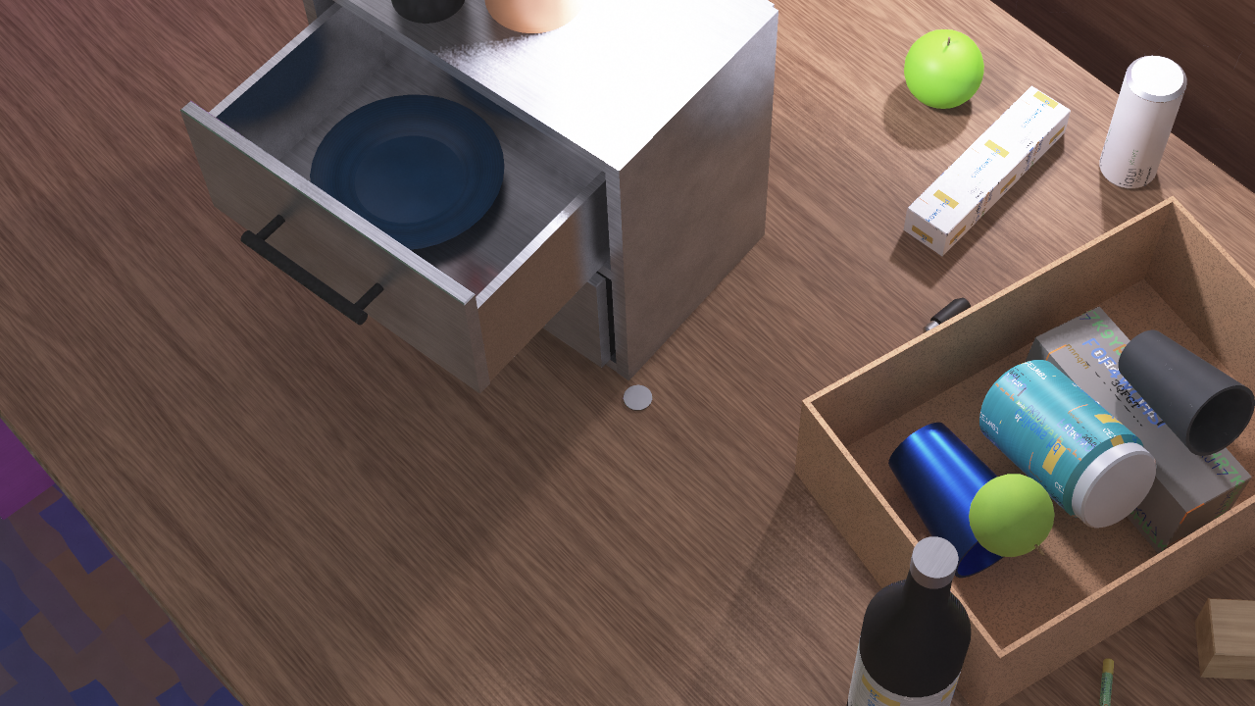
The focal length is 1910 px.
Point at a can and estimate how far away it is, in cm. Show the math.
Pixel: (1142, 121)
Opposite edges: (1113, 112), (1170, 131)
Size in pixels = sqrt((1170 - 1113)**2 + (131 - 112)**2) = 60 px
Real size ~ 5.2 cm
Depth = focal length * real size / size in pixels = 1910 * 5.2 / 60 = 165.5 cm
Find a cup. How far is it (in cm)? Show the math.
Pixel: (1186, 392)
Opposite edges: (1136, 336), (1236, 437)
Size in pixels = sqrt((1236 - 1136)**2 + (437 - 336)**2) = 142 px
Real size ~ 11.2 cm
Depth = focal length * real size / size in pixels = 1910 * 11.2 / 142 = 150.6 cm
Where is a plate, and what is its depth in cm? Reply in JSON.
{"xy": [412, 167], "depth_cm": 160.1}
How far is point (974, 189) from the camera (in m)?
1.74
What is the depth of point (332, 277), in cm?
152.3
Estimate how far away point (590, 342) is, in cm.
164.6
